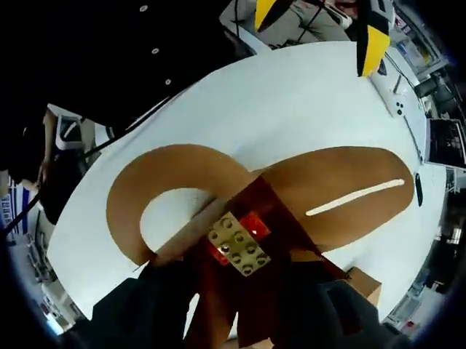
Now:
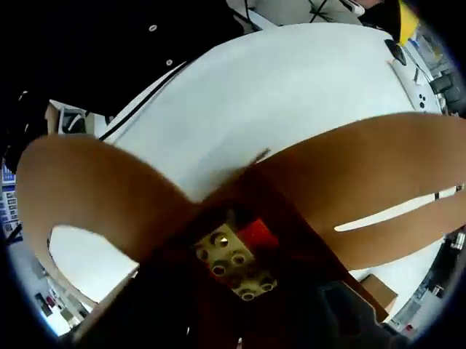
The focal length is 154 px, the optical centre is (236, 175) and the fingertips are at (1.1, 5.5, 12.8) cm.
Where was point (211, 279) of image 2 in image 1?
[216, 261]
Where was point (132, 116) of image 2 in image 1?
[135, 130]
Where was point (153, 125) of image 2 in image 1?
[157, 138]
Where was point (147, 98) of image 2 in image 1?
[150, 115]
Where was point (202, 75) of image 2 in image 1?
[200, 97]
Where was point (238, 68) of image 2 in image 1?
[232, 92]
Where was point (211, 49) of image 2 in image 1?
[209, 72]
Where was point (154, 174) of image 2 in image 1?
[160, 181]
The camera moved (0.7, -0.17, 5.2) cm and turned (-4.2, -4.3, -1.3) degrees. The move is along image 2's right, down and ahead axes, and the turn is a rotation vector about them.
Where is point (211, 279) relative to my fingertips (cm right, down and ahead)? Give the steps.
In image 1: (216, 261)
Lens distortion: too large to triangulate
Depth by eye ≈ 9.2 cm
Right of the camera ≈ -1.8 cm
Down from the camera ≈ 7.6 cm
Offset = (right, down, depth) − fingertips = (-1.8, 7.6, 9.2) − (1.1, 5.5, 12.8) = (-2.9, 2.1, -3.6) cm
If I closed now, would that point be between the fingertips? no
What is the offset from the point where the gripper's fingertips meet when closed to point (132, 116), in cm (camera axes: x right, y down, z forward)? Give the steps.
In image 1: (135, 130)
Lens distortion: too large to triangulate
Depth by eye ≈ 14.8 cm
Right of the camera ≈ -12.9 cm
Down from the camera ≈ -7.3 cm
Offset = (right, down, depth) − fingertips = (-12.9, -7.3, 14.8) − (1.1, 5.5, 12.8) = (-14.0, -12.8, 2.0) cm
If I closed now, would that point be between the fingertips? no
